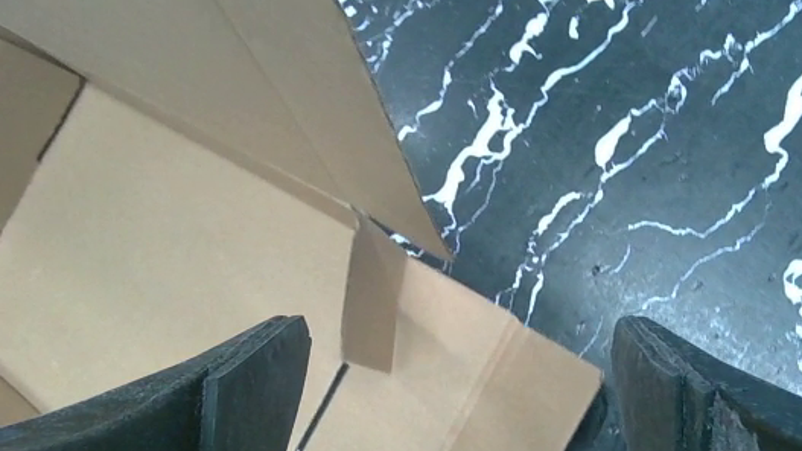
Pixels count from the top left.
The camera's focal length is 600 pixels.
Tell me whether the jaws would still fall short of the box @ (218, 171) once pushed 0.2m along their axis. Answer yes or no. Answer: No.
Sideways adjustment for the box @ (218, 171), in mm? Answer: Left 142mm.
